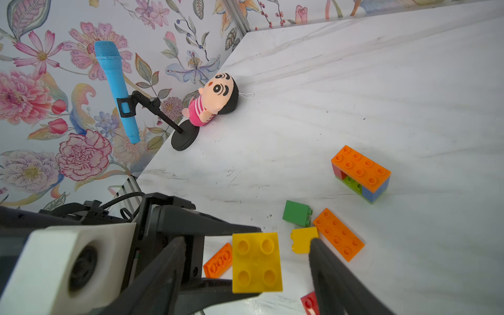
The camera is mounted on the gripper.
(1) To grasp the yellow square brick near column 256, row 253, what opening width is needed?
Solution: 2.9 cm.
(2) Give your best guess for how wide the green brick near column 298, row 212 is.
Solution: 4.1 cm.
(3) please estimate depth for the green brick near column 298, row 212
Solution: 28.9 cm.
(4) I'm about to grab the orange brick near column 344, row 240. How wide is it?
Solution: 3.1 cm.
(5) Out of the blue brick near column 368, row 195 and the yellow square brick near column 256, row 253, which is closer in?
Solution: The yellow square brick.
